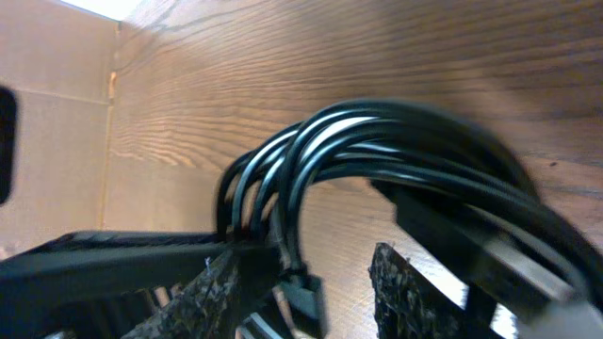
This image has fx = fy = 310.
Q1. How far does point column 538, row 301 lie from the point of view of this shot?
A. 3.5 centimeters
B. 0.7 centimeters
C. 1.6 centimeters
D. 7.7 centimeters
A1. D.

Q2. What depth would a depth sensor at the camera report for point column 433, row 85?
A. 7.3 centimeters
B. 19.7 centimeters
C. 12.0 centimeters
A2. B.

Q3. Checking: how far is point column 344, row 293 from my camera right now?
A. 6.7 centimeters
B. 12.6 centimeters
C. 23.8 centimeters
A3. C.

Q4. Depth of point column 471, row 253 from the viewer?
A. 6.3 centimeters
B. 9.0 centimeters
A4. B.

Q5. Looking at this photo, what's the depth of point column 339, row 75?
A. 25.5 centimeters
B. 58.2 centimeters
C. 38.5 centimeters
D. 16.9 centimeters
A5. A.

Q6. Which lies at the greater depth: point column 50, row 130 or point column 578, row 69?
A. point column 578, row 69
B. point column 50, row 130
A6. B.

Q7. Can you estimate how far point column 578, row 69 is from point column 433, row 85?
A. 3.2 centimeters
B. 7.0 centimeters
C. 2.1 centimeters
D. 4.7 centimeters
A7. B.

